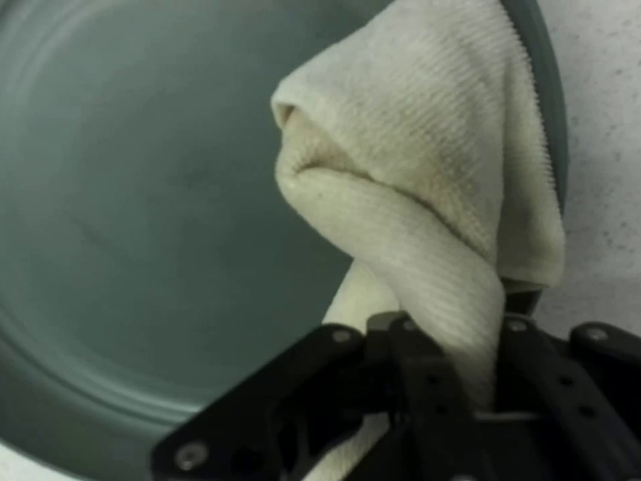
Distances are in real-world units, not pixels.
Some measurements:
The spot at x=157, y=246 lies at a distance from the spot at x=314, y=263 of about 2.5 in.
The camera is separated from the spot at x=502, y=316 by 5.0 in.
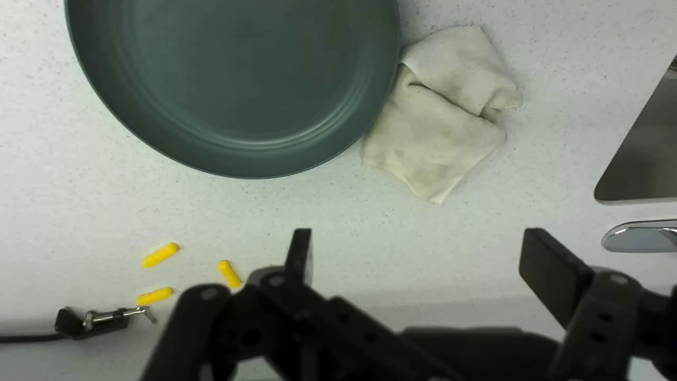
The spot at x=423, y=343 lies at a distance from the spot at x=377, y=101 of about 11.3 in.
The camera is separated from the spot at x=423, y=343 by 3.6 in.
